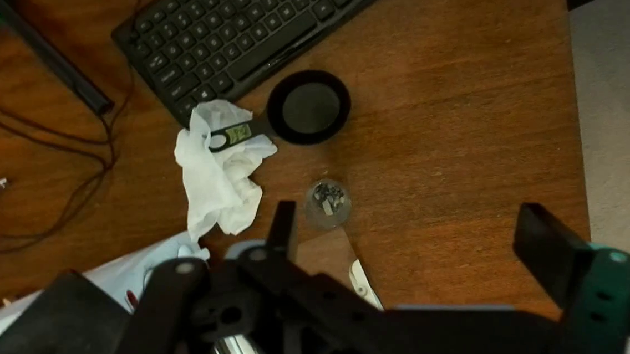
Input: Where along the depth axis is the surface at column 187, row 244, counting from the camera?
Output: Estimated at 43.6 cm.
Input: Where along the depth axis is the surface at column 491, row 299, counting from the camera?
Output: Estimated at 50.0 cm.
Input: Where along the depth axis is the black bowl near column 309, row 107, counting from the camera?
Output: Estimated at 47.0 cm.
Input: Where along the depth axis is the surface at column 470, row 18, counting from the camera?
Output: Estimated at 45.0 cm.
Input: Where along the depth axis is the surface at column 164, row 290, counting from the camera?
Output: Estimated at 10.0 cm.
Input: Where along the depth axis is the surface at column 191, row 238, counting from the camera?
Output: Estimated at 44.5 cm.
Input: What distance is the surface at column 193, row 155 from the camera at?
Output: About 44.9 cm.
